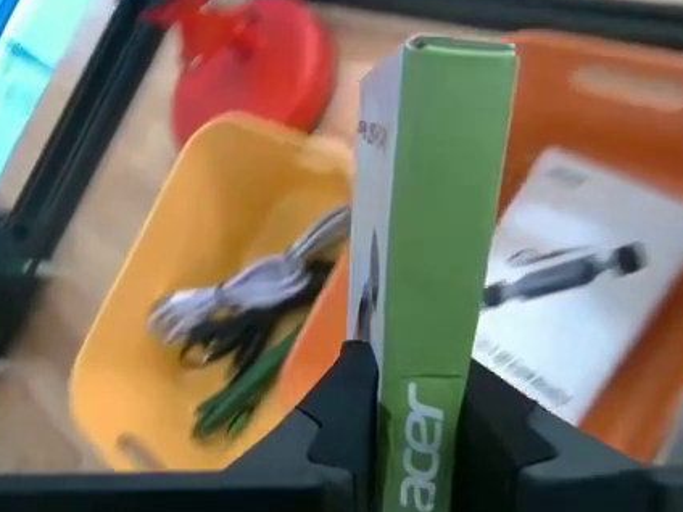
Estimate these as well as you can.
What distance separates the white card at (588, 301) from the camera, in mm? 240
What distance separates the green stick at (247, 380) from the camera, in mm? 327
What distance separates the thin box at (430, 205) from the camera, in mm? 68
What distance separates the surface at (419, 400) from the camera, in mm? 75
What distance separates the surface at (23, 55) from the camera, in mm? 2487
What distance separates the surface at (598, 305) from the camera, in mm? 238
